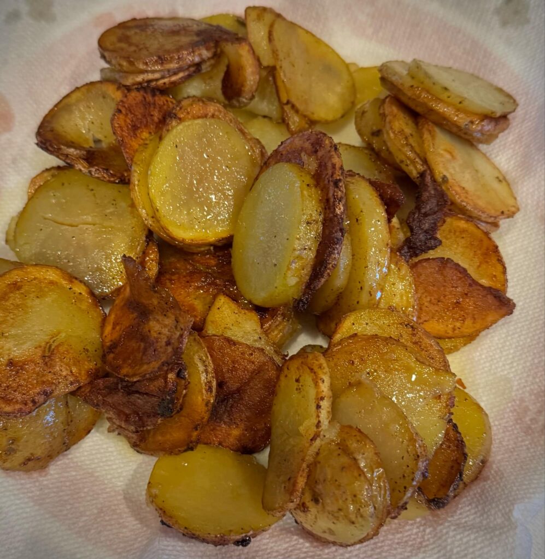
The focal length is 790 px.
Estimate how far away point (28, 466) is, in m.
0.260
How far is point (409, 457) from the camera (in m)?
0.236
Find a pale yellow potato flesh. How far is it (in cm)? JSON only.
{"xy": [277, 236], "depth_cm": 25.7}
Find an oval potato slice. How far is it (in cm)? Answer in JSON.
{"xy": [209, 499], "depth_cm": 25.4}
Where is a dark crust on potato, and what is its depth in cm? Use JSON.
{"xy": [331, 194], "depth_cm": 25.1}
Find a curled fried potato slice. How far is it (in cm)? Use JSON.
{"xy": [295, 428], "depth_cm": 23.9}
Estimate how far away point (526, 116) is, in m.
0.328
